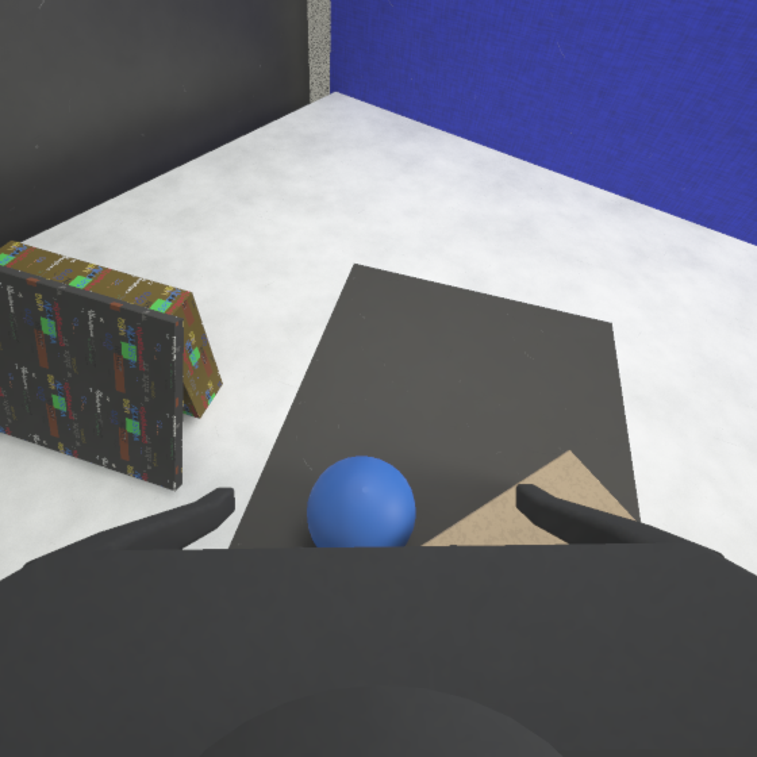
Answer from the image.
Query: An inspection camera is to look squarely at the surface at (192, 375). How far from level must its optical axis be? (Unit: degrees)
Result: 0 deg.
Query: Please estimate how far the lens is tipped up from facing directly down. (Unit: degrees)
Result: 37 deg.
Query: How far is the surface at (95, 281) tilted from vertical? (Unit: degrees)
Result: 90 deg.
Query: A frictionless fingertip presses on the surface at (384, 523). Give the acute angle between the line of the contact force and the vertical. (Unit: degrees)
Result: 37 deg.
